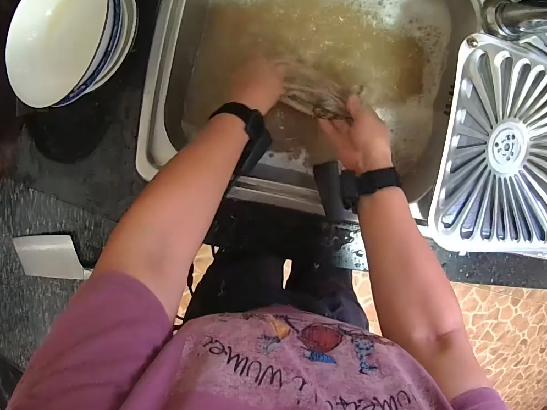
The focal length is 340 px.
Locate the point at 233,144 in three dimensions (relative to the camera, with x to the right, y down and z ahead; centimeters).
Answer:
(-4.6, -6.8, 37.7)

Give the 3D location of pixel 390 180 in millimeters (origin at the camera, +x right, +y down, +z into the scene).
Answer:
(134, -28, 372)

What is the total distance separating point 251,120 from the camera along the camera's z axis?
39.1 centimetres

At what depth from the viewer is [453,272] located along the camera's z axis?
502 millimetres

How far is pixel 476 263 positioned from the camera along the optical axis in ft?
1.617

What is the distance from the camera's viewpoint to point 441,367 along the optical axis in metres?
0.251

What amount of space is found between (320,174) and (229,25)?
11.57 inches

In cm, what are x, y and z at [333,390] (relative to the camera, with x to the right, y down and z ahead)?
(4.0, 12.9, 20.8)

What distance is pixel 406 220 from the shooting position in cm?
35.2

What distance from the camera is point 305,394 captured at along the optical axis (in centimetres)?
18.4

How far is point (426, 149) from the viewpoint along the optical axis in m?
0.512

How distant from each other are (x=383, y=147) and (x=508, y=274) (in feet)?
1.214

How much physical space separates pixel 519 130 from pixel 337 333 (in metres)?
0.476

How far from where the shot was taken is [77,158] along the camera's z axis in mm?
460

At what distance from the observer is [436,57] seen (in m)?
0.472

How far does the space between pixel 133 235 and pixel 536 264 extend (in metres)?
0.659
